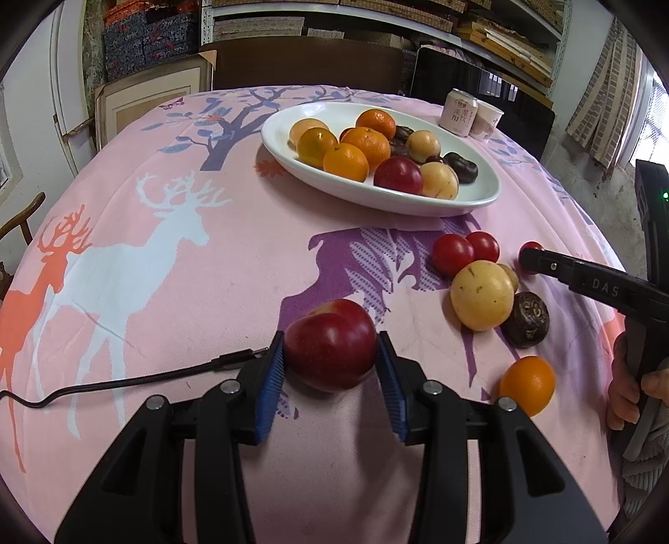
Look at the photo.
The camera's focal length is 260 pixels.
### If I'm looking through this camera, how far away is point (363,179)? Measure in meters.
0.188 m

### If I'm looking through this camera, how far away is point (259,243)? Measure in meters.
0.168 m

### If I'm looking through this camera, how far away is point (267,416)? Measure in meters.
0.074 m

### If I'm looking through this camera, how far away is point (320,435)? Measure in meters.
0.102 m

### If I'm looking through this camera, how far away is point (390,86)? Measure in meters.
0.915 m

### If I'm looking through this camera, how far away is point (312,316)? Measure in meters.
0.104 m

